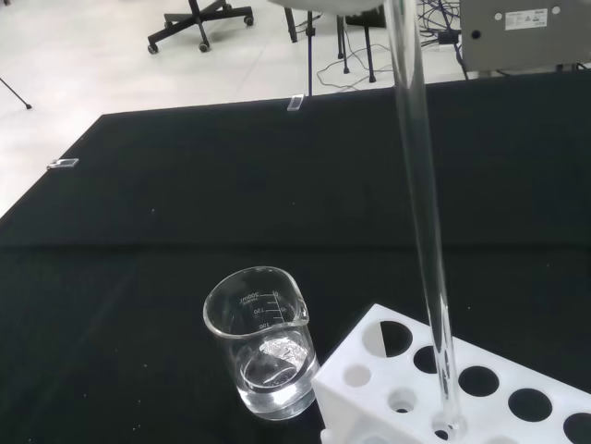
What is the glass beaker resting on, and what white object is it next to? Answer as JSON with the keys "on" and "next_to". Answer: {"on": "black cloth", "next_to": "white rack"}
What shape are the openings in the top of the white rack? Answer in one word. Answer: Round
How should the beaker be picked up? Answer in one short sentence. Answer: Grip it gently around its sides and keep it upright so the liquid doesn't spill.
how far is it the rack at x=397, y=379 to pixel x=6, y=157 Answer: 285.3 cm
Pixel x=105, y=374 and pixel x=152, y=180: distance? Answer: 31.5 cm
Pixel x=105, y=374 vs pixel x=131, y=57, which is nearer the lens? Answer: Pixel x=105, y=374
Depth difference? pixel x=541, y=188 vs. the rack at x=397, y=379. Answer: 24.6 cm
